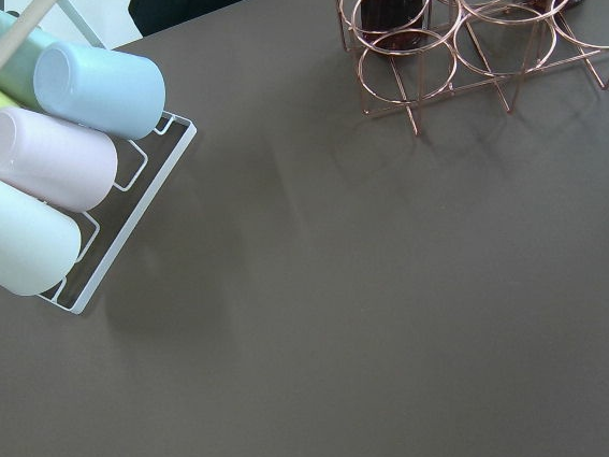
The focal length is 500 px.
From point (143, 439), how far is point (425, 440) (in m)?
0.23

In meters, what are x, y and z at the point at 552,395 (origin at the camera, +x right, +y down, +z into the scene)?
(0.187, 0.126, 0.372)

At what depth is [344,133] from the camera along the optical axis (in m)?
0.51

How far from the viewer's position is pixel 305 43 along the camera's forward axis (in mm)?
564

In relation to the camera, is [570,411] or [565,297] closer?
[570,411]

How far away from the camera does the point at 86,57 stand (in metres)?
0.39

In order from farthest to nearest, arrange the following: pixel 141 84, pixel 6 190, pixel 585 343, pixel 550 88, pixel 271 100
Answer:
pixel 271 100 > pixel 550 88 > pixel 141 84 > pixel 585 343 > pixel 6 190

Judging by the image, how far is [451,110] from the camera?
0.49m

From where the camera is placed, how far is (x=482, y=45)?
518 mm

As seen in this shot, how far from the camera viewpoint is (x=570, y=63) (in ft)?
1.60

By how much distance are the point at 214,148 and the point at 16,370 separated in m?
0.28

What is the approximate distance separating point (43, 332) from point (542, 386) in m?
0.44

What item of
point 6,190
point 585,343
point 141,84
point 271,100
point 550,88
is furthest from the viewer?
point 271,100

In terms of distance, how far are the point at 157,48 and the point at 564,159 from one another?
1.523ft

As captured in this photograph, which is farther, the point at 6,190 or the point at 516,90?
the point at 516,90

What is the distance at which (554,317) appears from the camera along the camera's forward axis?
0.39 metres

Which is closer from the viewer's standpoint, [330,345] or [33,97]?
[330,345]

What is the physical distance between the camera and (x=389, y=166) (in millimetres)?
480

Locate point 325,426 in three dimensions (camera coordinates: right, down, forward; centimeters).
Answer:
(1.7, 15.7, 39.3)

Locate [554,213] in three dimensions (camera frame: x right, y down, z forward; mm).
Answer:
(216, -13, 429)

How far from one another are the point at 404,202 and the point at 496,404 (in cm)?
18.7

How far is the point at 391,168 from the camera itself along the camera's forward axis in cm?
47.8

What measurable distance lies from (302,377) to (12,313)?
299 millimetres
